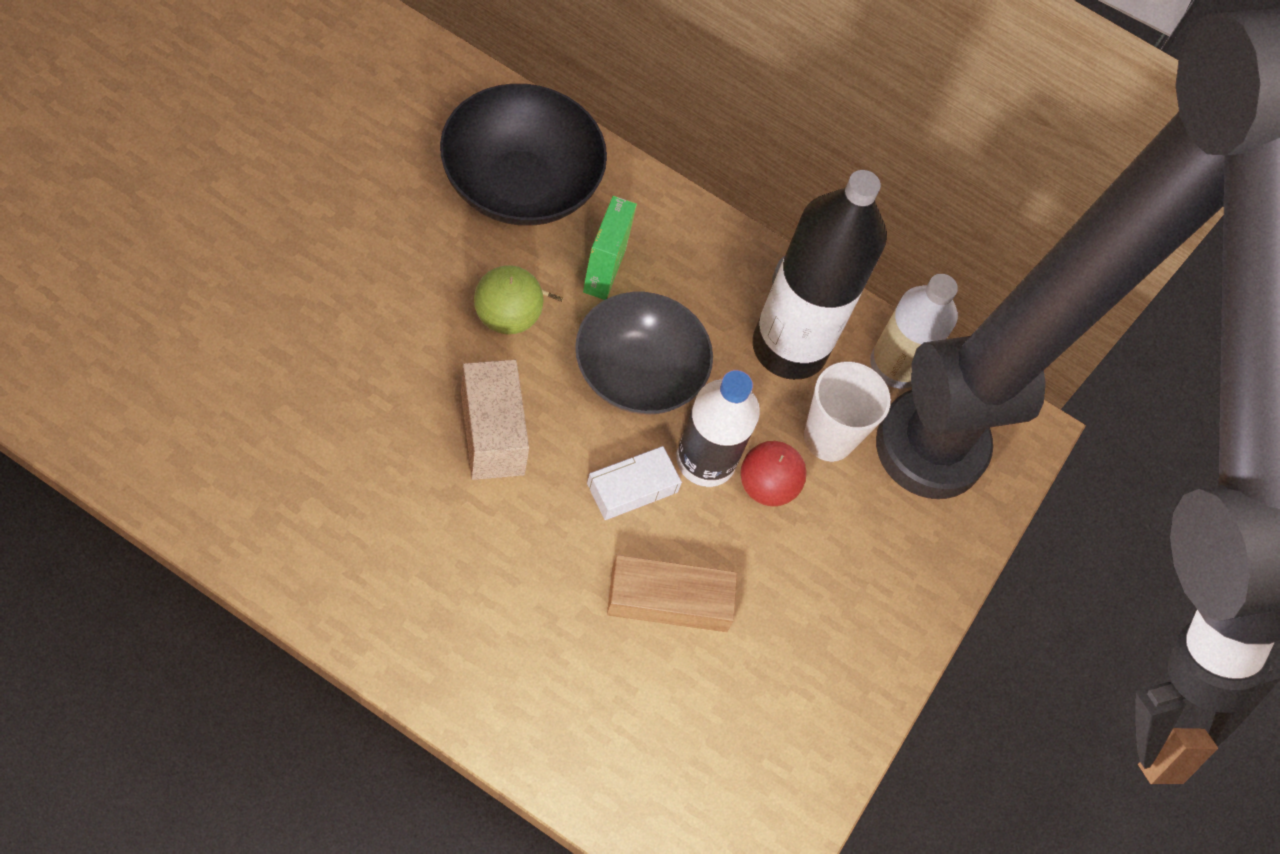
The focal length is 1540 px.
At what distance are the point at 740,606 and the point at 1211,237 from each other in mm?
1662

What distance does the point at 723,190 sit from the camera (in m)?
2.353

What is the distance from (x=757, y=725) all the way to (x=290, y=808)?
0.904m

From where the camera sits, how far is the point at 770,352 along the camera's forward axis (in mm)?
1683

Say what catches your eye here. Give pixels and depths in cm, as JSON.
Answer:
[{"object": "box", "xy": [634, 483], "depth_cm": 159.7}]

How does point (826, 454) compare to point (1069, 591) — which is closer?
point (826, 454)

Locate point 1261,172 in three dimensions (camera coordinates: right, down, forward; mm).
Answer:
(411, -168, 1021)

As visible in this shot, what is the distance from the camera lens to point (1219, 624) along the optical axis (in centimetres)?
112.3

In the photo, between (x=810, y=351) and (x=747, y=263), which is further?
(x=747, y=263)

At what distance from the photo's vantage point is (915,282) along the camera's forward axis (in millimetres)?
2258

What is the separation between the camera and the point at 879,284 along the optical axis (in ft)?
7.577

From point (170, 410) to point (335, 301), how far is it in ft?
0.694

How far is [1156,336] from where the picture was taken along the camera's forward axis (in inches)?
107.19

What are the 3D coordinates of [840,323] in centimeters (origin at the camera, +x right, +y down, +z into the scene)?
(21.0, -10.8, 161.7)

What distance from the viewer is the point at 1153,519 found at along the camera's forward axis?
8.387ft

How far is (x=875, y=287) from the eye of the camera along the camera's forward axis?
2320 millimetres

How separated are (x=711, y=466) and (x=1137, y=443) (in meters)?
1.281

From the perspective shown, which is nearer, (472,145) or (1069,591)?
(472,145)
